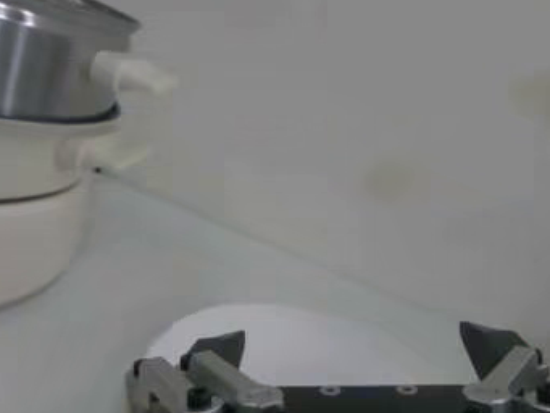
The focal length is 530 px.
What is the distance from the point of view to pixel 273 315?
0.488m

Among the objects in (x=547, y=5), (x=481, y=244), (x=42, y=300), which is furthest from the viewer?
(x=481, y=244)

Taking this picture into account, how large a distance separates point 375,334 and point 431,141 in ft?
0.869

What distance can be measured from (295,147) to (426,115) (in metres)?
0.170

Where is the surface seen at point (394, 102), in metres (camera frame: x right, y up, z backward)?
(0.149, 0.129, -0.652)

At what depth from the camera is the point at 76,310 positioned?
435mm

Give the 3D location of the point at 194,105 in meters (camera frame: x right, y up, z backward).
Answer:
(-0.102, 0.129, -0.701)

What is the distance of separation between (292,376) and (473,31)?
0.451 m

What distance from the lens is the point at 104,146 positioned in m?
0.398

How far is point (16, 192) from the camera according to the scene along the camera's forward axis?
369 millimetres

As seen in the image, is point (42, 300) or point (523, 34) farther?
point (523, 34)

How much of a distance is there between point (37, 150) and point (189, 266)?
0.802 feet

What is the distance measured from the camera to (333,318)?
1.691ft

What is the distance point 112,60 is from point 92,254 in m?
0.220

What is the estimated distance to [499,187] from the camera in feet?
2.139

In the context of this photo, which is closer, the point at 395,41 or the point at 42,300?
the point at 42,300

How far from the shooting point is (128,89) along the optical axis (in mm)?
380

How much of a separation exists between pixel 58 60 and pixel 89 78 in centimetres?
2.8

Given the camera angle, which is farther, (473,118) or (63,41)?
(473,118)

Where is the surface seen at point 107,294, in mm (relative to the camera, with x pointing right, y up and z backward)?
(-142, -76, -472)

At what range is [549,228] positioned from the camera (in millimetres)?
653

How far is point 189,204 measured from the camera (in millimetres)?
728

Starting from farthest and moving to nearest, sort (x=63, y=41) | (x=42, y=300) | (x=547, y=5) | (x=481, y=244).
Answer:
(x=481, y=244), (x=547, y=5), (x=42, y=300), (x=63, y=41)
